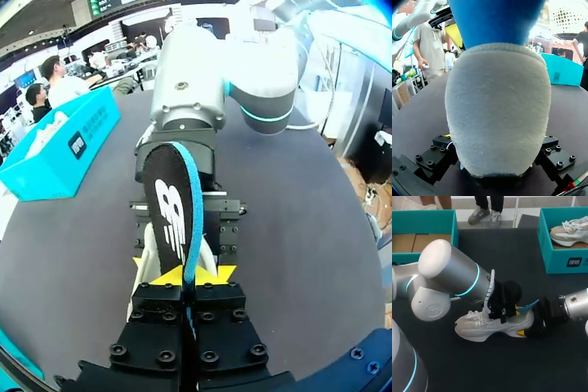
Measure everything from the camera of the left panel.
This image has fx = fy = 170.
Measure the straight-line distance from the spot at pixel 77,167 to the insole @ 171,212. Answer in meters.
around 0.354 m
What's the spatial distance between the spot at pixel 171,255 and the spot at pixel 295,320 in meters?
around 0.200 m
Estimate depth: the insole @ 171,212. Answer in meters.
around 0.109 m
What distance separates the spot at pixel 171,255 from the camera in meters?
around 0.120 m
The spot at pixel 77,167 or the spot at pixel 263,230, which one's closer?
the spot at pixel 263,230
Estimate depth: the spot at pixel 280,312. Answer in meters.
around 0.170 m
